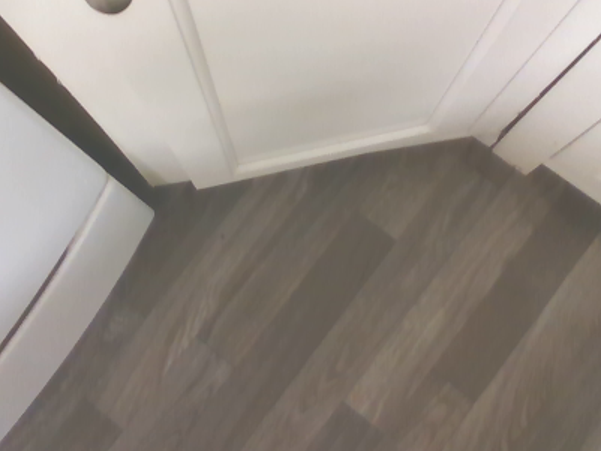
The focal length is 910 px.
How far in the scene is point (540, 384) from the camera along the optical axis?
1136 mm

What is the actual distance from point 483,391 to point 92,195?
56.2cm

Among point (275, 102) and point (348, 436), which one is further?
point (348, 436)

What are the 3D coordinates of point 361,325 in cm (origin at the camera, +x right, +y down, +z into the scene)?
(7.6, 12.4, 113.9)

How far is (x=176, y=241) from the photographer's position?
114.5cm

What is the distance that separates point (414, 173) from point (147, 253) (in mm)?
353

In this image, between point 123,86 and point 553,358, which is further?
point 553,358

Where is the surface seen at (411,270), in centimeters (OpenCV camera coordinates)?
(13.8, 5.6, 114.8)

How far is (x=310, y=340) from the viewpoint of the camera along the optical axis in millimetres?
1136

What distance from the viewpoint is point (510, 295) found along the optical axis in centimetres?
114.7

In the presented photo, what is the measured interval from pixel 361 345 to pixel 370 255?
4.38 inches

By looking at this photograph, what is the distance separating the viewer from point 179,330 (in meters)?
1.134

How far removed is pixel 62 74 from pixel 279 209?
521mm

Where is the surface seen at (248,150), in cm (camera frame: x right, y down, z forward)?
(-5.9, -8.4, 101.6)

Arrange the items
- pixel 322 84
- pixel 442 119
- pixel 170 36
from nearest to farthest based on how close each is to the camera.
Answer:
pixel 170 36
pixel 322 84
pixel 442 119

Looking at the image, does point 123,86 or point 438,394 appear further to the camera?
point 438,394

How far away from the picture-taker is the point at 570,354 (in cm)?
114.1

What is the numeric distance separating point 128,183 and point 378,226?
31.9 cm

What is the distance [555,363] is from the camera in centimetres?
113.9

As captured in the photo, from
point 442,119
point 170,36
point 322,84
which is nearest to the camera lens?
point 170,36

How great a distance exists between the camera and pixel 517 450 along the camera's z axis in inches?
44.38

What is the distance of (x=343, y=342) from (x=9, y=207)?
1.833ft

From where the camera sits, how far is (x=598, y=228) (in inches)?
45.57
